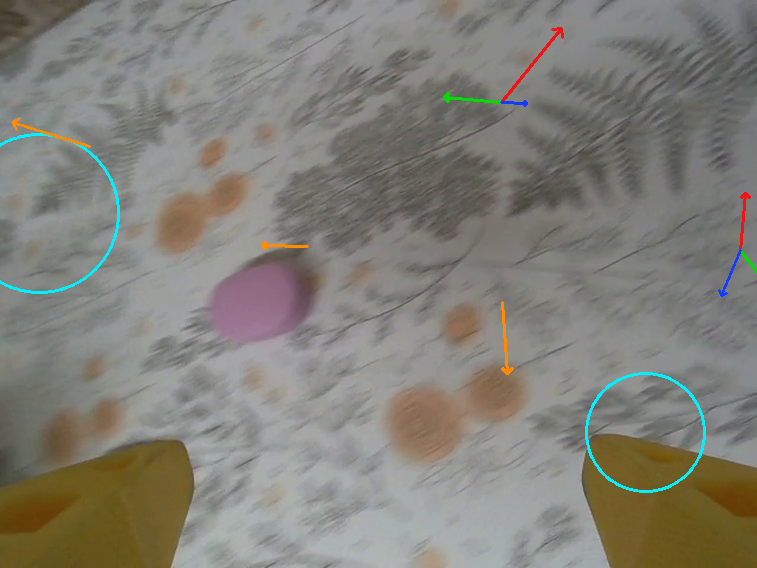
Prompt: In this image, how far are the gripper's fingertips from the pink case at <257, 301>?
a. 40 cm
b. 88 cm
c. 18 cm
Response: c

